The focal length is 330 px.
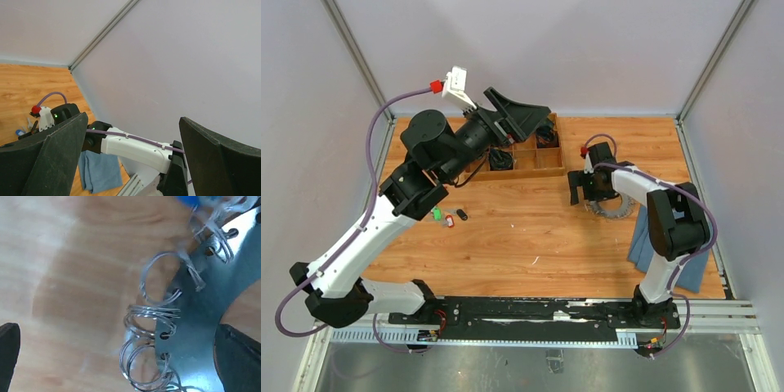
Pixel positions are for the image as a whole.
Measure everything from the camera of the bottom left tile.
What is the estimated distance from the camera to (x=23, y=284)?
0.155m

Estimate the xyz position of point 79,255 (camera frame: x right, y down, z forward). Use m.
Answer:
(-0.022, -0.017, 0.144)

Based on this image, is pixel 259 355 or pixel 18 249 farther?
pixel 18 249

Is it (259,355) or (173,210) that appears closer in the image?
(259,355)

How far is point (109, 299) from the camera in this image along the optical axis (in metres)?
0.152

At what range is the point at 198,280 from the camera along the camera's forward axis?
0.457ft

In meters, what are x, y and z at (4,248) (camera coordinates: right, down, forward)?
(-0.057, -0.020, 0.148)

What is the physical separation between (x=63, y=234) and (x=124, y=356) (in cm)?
6.7

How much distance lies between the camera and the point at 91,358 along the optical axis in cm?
16.8

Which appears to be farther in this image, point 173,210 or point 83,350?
point 83,350

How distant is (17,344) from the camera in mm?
151

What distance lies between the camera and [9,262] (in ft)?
0.493

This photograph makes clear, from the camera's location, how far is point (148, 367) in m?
0.166

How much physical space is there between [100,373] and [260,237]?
0.101 m

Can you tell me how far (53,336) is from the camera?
0.166 metres

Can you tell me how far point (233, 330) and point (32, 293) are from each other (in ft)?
0.304

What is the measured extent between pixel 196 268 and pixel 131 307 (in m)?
0.035
